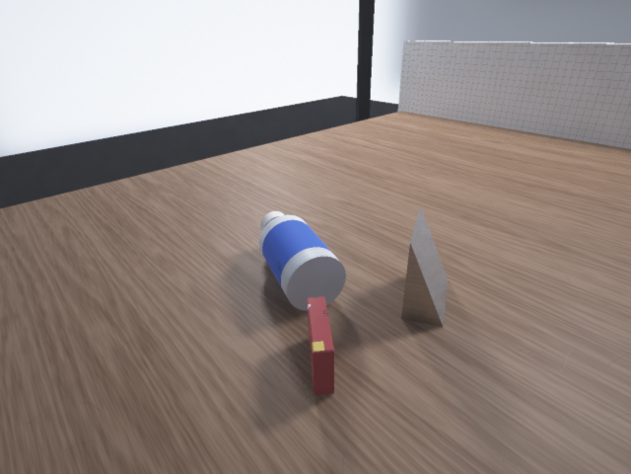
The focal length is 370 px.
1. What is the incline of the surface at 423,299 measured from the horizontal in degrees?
90°.
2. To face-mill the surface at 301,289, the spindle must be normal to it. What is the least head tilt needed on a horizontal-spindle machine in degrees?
0°.
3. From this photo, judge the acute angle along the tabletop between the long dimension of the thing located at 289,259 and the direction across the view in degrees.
67°.
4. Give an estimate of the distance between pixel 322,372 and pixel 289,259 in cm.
9.9 centimetres.
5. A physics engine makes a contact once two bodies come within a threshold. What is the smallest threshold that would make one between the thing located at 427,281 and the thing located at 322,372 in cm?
6.5 centimetres.
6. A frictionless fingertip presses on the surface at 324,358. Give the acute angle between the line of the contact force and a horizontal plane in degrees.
0°.
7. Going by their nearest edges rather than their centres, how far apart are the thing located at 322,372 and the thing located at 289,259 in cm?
2.8 centimetres.
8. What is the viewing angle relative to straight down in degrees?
60°.
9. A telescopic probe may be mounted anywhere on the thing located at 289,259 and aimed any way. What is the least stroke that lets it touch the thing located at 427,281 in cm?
4.9 centimetres.
